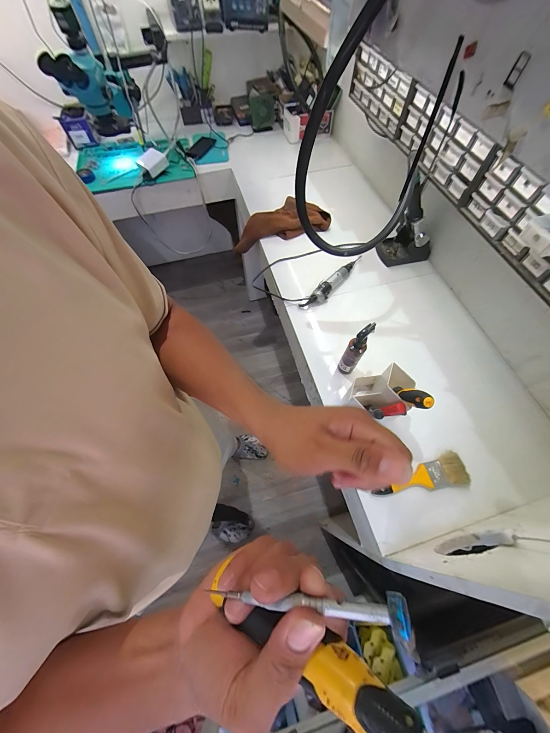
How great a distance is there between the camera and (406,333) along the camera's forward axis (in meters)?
0.688

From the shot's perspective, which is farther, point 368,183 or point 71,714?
point 368,183

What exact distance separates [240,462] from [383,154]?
4.193ft

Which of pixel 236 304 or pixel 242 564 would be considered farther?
pixel 236 304

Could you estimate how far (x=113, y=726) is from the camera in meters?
0.187

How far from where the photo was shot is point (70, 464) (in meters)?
0.156

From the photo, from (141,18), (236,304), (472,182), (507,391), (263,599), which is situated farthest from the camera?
(236,304)

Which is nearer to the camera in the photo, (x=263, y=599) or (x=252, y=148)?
(x=263, y=599)

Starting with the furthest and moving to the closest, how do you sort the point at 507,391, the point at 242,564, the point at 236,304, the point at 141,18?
the point at 236,304 → the point at 141,18 → the point at 507,391 → the point at 242,564

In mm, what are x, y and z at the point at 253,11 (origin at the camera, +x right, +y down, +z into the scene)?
(-60, -994, 740)

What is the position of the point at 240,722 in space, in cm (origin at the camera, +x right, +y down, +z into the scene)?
(-1.8, 18.6, 13.8)

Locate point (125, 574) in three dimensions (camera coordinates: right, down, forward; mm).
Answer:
(-124, 174, 221)

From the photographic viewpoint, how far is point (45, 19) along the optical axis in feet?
2.471

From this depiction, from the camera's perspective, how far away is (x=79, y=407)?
0.538 ft

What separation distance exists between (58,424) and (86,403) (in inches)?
0.83

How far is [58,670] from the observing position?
0.680ft

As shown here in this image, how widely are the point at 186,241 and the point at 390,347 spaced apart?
1.037m

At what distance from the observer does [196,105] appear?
40.04 inches

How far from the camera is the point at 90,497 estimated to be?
170 millimetres

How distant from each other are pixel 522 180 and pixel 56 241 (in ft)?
2.070

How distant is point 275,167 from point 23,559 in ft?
4.074

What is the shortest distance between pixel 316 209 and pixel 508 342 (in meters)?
0.637

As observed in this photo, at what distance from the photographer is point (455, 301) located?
72.7 cm
